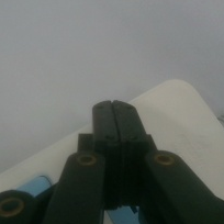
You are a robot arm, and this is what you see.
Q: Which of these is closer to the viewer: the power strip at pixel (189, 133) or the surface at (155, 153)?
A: surface at (155, 153)
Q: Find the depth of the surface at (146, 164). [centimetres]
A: 7.2
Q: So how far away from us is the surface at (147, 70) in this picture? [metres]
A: 0.159
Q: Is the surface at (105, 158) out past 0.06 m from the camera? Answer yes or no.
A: yes
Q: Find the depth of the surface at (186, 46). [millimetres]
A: 166
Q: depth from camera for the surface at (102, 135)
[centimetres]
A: 8.1
